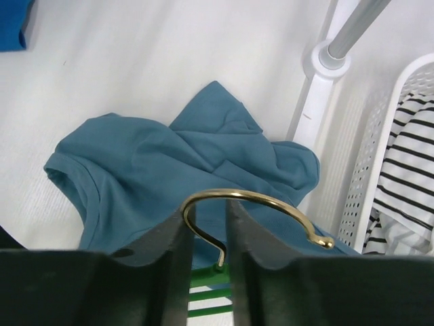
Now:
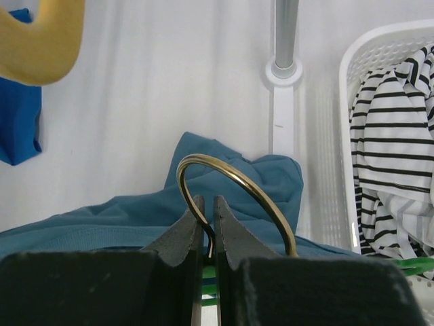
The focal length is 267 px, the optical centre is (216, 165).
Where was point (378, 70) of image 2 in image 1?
[419, 95]
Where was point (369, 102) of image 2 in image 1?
[403, 124]
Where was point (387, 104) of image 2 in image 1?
[422, 133]
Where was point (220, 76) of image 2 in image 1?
[260, 40]
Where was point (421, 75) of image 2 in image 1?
out of view
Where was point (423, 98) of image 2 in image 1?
out of view
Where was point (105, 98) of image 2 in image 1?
[123, 14]
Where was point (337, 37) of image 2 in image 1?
[389, 46]
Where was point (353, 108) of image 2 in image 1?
hidden
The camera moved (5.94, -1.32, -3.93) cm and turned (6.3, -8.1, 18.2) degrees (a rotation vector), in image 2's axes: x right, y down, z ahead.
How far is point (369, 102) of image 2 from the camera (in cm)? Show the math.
Match in image 1: (403, 124)
Lens distortion: small
Without the rotation = (403, 124) rotated by (-6.3, 8.1, -18.2) degrees = (439, 83)
Disparity in x = 439 - 369 = 70 px
Pixels from centre = 439 - 216 = 223 px
Depth = (focal length × move right - pixels from centre × move ahead) / disparity = (267 × 5.94 - 223 × (-3.93)) / 70 = (1585.98 - (-876.39)) / 70 = 2462.37 / 70 = 35.2 cm
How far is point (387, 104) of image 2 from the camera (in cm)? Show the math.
Match in image 1: (422, 133)
Lens distortion: small
Without the rotation = (422, 133) rotated by (-6.3, 8.1, -18.2) degrees = (465, 84)
Disparity in x = 465 - 387 = 78 px
Pixels from centre = 465 - 216 = 249 px
Depth = (focal length × move right - pixels from centre × move ahead) / disparity = (267 × 5.94 - 249 × (-3.93)) / 78 = (1585.98 - (-978.57)) / 78 = 2564.55 / 78 = 32.9 cm
